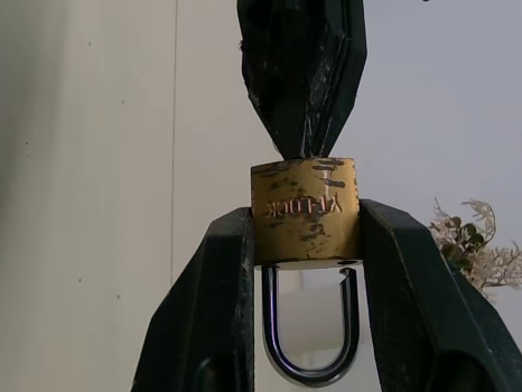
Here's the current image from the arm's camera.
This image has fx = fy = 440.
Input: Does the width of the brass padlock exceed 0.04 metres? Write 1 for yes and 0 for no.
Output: 0
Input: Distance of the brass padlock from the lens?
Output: 0.093 metres.
